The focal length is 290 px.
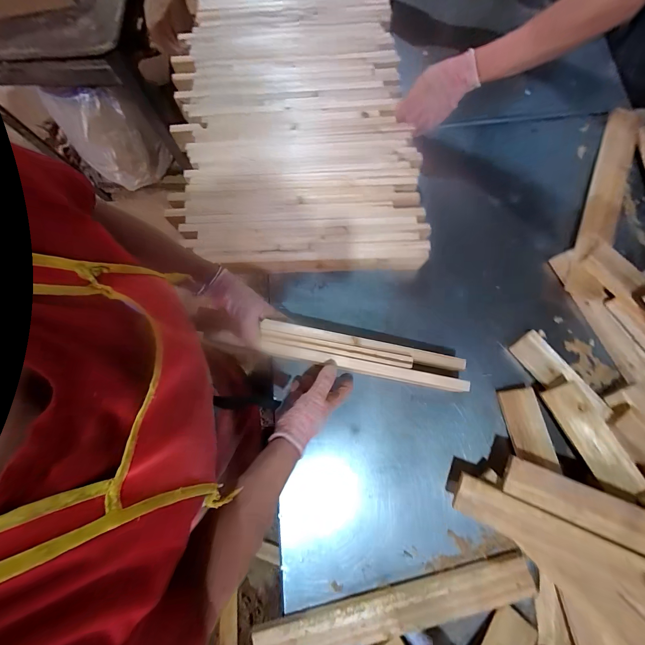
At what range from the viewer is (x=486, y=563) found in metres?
0.518

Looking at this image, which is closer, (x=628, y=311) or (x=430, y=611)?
(x=430, y=611)

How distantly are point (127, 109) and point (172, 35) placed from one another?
35.81 inches

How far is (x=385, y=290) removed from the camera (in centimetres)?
63.8

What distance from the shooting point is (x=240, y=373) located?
0.742 meters

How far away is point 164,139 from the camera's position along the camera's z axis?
123.7 centimetres

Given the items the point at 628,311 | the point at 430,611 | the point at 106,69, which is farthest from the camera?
the point at 106,69

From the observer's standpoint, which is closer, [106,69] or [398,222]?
[398,222]

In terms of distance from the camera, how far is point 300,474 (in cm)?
57.3

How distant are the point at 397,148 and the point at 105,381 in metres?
0.690

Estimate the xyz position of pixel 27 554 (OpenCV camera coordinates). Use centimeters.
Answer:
(-15.1, 11.8, 14.9)

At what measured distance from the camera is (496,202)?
2.211 feet

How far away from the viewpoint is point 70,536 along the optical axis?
0.164 metres

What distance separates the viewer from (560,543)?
1.513 ft

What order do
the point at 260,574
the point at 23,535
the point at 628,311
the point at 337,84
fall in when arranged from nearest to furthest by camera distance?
1. the point at 23,535
2. the point at 628,311
3. the point at 337,84
4. the point at 260,574

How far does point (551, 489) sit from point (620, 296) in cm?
39.9

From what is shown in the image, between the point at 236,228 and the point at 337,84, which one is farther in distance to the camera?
the point at 337,84

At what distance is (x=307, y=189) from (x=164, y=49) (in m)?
1.718

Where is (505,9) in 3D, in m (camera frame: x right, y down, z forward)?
(0.524, -0.896, 0.835)

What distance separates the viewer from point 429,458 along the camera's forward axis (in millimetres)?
564

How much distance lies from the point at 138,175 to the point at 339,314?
133.8 cm

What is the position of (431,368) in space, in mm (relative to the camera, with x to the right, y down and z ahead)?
(202, 85, 537)

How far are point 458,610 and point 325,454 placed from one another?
1.102 feet
